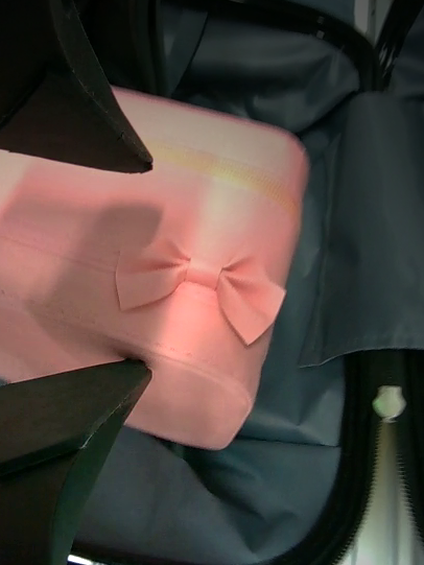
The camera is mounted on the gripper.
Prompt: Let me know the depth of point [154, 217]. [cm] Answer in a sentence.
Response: It's roughly 18.4 centimetres from the lens.

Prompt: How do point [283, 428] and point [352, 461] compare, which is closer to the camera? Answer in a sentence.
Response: I'd say point [352, 461].

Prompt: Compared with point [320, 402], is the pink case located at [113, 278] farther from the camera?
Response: No

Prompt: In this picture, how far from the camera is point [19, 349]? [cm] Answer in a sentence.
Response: It's 17.5 centimetres away.

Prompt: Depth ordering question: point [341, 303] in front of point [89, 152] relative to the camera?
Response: No

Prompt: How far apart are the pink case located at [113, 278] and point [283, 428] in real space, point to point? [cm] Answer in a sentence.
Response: It's about 12.8 centimetres.

